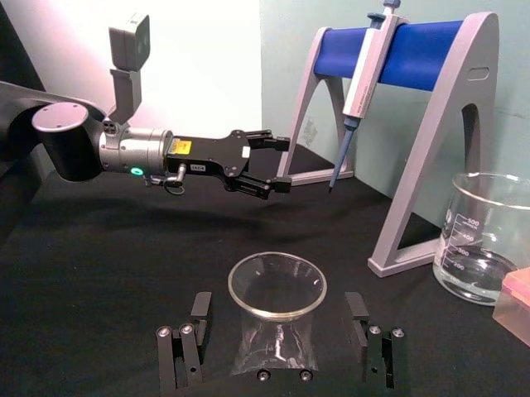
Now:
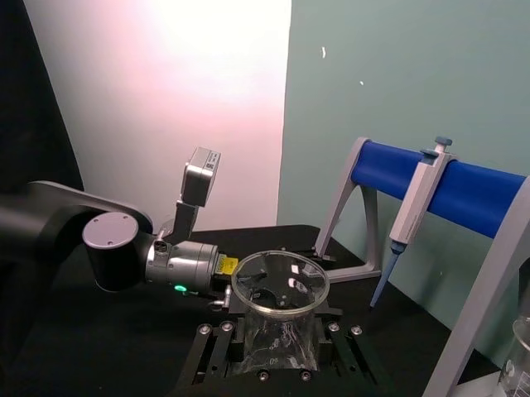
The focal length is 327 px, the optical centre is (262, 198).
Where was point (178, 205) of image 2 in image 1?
[113, 73]
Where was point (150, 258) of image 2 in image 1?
[102, 142]
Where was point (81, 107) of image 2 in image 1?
[44, 35]
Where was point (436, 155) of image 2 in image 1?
[383, 18]
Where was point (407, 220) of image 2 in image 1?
[358, 92]
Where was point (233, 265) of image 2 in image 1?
[186, 146]
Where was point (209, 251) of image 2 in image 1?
[161, 133]
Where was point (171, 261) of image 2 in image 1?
[122, 143]
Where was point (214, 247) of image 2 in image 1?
[165, 130]
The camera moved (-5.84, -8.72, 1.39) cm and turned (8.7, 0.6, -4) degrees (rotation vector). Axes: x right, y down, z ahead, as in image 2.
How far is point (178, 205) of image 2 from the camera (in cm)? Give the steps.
Match in image 1: (113, 73)
Lens distortion: small
Without the rotation = (113, 73) rotated by (-8.7, -0.6, 4) degrees = (123, 117)
Parallax in y = 117 - 205 = -88 px
Pixels from centre = 117 - 198 = -81 px
Depth = (focal length * move down - pixels from centre * move ahead) / parallax = (327 * (-8.72) - (-81) * 1.39) / (-88) = (-2851.44 - (-112.59)) / (-88) = -2738.85 / (-88) = 31.1 cm
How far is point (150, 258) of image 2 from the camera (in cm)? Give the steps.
Match in image 1: (102, 142)
Lens distortion: small
Without the rotation = (102, 142) rotated by (-8.7, -0.6, 4) degrees = (103, 181)
Parallax in y = 181 - 258 = -77 px
Pixels from centre = 181 - 198 = -17 px
Depth = (focal length * move down - pixels from centre * move ahead) / parallax = (327 * (-8.72) - (-17) * 1.39) / (-77) = (-2851.44 - (-23.63)) / (-77) = -2827.81 / (-77) = 36.7 cm
